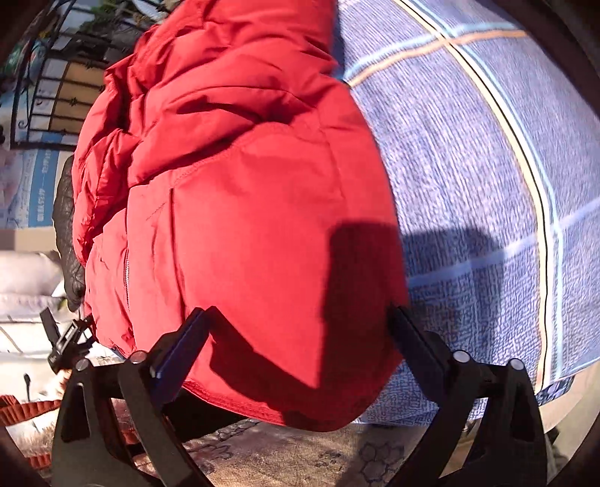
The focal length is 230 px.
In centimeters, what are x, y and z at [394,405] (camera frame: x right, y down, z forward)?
(6.7, 11.4, 12.4)

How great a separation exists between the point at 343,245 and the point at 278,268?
3.7cm

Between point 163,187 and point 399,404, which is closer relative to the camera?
point 399,404

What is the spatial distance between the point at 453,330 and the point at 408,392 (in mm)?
52

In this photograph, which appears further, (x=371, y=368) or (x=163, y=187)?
(x=163, y=187)

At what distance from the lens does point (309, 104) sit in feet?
0.430

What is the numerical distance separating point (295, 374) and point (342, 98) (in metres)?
0.168

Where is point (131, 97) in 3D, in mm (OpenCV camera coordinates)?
(-199, -175, 177)

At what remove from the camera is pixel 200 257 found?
14.1cm

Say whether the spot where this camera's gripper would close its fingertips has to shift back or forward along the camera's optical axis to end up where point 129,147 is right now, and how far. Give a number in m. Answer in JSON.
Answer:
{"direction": "forward", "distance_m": 0.065}

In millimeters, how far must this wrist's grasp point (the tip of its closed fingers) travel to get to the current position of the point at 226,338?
52

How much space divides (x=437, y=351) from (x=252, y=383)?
0.356 ft

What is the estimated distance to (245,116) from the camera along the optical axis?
0.138 metres

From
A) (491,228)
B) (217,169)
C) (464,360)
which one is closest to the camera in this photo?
(464,360)

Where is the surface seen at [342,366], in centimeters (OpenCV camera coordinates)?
(2.3, 6.5, 10.9)

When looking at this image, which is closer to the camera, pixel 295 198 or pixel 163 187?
pixel 295 198

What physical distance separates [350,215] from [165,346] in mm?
111

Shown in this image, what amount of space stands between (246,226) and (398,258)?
8.7cm

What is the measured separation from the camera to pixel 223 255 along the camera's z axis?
134 millimetres

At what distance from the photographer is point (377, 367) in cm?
10.6

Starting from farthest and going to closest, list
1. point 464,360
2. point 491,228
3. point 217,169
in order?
1. point 217,169
2. point 491,228
3. point 464,360

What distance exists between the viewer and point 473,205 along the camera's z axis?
104mm

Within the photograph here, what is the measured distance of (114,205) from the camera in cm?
26.3

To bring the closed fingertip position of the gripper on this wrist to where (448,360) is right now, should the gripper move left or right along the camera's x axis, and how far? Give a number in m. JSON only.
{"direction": "right", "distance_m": 0.054}

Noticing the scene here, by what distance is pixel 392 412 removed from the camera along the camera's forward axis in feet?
0.408

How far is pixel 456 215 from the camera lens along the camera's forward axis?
0.110 meters

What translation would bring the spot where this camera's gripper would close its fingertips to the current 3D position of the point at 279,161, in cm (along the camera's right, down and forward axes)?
(-1.3, -8.6, 0.2)
